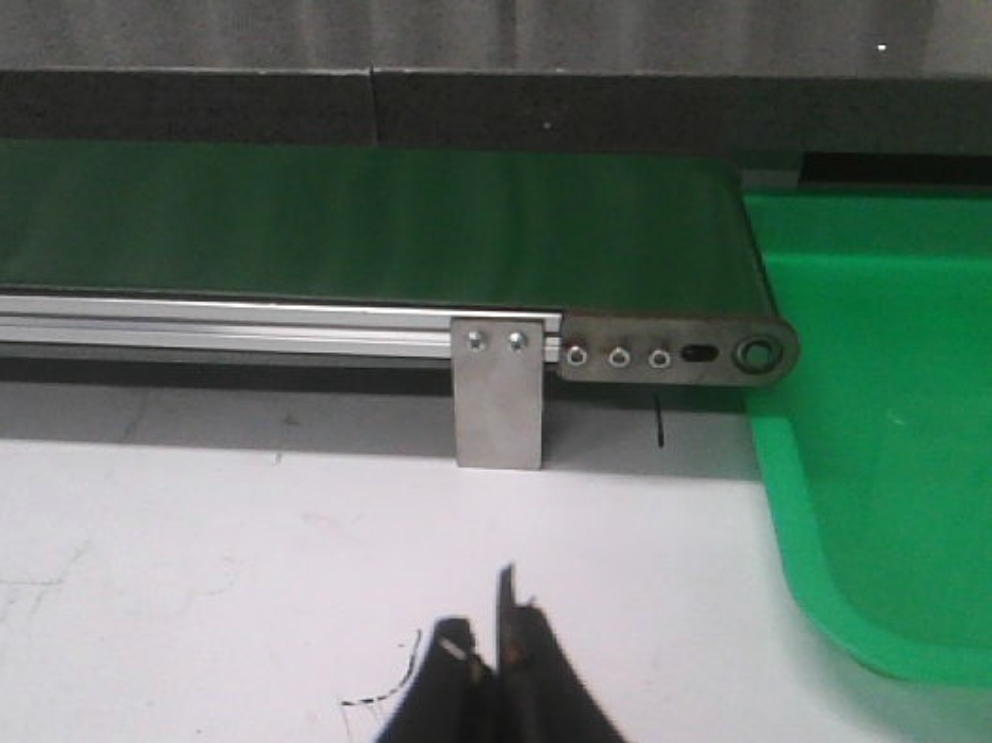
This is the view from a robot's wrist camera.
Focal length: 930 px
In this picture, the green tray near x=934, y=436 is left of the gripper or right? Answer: Right.
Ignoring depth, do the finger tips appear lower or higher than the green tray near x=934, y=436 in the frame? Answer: Lower.
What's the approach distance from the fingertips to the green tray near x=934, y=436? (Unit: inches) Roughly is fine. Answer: Approximately 10 in.
